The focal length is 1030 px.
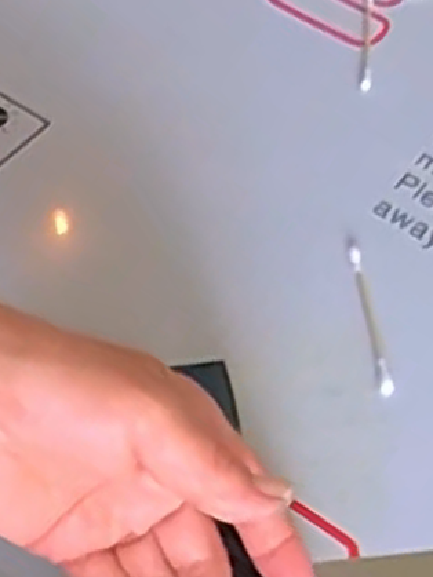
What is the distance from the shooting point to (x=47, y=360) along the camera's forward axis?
29.7 cm

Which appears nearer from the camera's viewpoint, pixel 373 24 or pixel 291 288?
pixel 291 288

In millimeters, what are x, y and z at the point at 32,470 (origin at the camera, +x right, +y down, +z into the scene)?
(-59, 58, 324)

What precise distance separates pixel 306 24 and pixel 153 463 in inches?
12.23

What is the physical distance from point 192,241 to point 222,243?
0.014m

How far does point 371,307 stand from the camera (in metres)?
0.438

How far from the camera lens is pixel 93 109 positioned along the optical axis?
505 millimetres

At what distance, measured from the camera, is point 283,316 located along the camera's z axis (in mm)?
437

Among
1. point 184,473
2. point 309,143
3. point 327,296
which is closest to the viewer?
point 184,473

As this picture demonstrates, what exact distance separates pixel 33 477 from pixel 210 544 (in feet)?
0.214

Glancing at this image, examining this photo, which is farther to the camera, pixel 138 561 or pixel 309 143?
pixel 309 143

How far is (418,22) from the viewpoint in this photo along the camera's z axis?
1.797ft

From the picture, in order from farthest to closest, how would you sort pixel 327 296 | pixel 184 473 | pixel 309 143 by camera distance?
pixel 309 143
pixel 327 296
pixel 184 473

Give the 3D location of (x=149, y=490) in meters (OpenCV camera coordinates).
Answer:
(-0.022, 0.068, 0.337)

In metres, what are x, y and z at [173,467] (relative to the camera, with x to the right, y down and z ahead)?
(-0.013, 0.054, 0.306)

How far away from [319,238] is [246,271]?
0.122 feet

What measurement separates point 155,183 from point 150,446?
20.2 cm

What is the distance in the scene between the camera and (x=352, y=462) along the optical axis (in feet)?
1.301

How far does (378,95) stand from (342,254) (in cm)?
10.2

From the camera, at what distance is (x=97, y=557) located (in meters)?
0.344

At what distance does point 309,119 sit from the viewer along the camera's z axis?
50.4 centimetres

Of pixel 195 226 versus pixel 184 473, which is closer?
pixel 184 473

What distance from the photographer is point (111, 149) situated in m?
0.491
